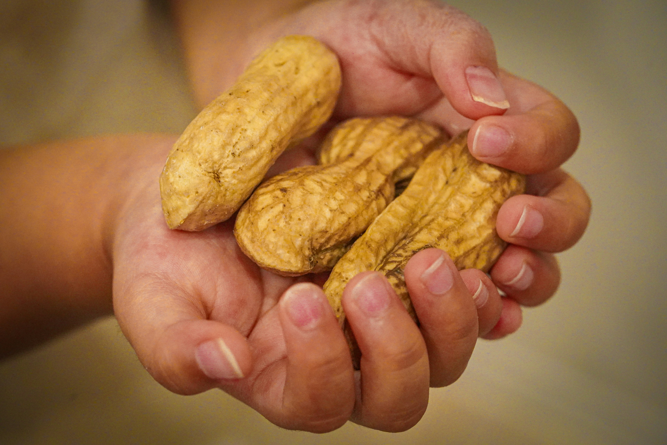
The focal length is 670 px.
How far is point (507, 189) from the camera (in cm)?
13.1
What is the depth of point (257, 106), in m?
0.127
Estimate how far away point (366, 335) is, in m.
0.103
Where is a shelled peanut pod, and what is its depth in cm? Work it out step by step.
Location: (430, 222)
Edges: (332, 304), (500, 168)
Span in pixels = sqrt((500 - 332)^2 + (304 - 168)^2) = 216 px
Actual span: about 4.1 cm
Distance from the camera = focal length * actual span / span in pixels = 670 * 4.1 / 216 = 12.7 cm
